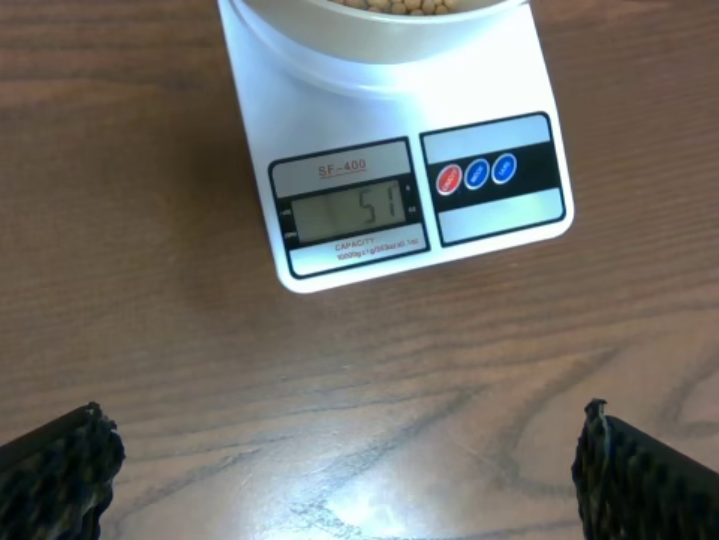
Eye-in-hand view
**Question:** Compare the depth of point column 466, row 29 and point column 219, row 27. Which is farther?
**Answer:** point column 219, row 27

